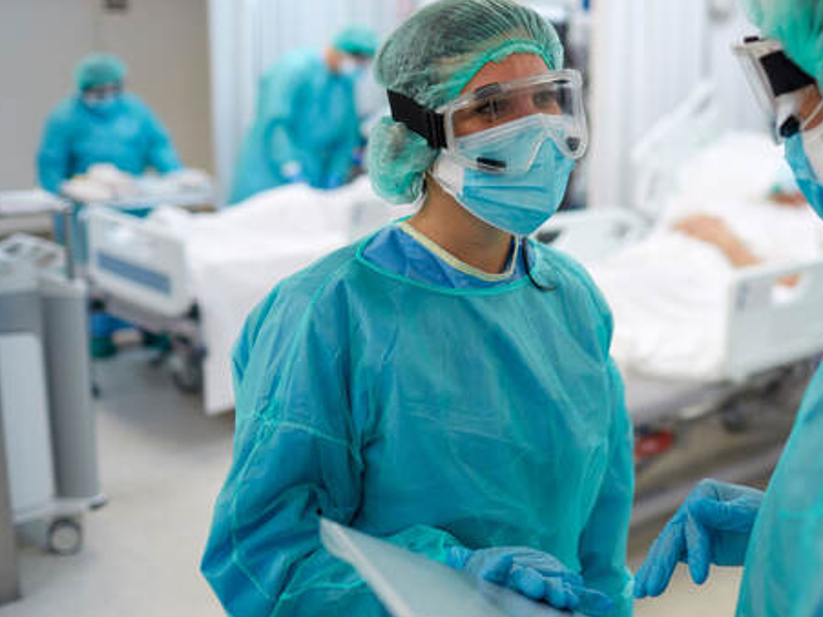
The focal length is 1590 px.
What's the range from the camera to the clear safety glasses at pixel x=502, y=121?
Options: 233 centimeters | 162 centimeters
162 centimeters
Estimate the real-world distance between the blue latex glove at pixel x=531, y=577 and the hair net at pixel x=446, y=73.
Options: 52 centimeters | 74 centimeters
52 centimeters
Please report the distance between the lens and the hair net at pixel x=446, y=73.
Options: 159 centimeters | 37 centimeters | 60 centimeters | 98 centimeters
159 centimeters
